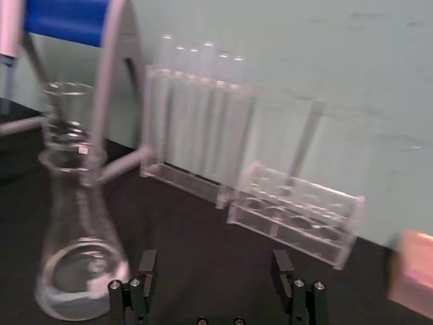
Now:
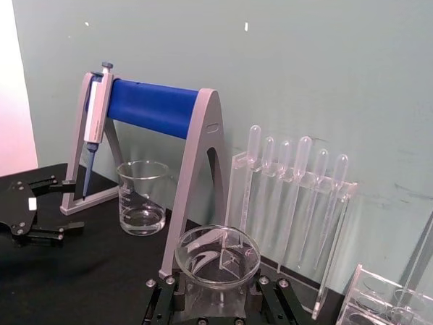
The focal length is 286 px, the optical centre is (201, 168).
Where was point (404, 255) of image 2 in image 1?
[290, 150]
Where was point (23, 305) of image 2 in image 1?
out of view
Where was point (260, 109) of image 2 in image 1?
[176, 25]
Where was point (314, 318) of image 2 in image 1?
[219, 207]
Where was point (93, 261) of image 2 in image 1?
[16, 173]
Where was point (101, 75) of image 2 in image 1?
out of view
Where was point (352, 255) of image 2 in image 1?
[253, 157]
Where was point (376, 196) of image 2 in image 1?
[271, 101]
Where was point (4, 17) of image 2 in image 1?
out of view
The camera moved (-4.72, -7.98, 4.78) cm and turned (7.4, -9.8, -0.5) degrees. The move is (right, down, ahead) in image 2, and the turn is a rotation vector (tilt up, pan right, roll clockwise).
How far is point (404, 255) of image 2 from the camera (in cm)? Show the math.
In image 1: (290, 150)
Lens distortion: small
With the camera's turn undone = (290, 150) rotated by (-7.4, 9.8, 0.5) degrees = (347, 188)
Disparity in y = 188 - 255 = -67 px
Pixels from centre = 188 - 168 = 20 px
Depth = (focal length * move down - pixels from centre * move ahead) / disparity = (286 * (-7.98) - 20 * 4.78) / (-67) = (-2282.28 - 95.6) / (-67) = -2377.88 / (-67) = 35.5 cm
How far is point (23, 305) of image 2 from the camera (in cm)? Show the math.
In image 1: out of view, so can't triangulate
Depth by eye: about 36.3 cm
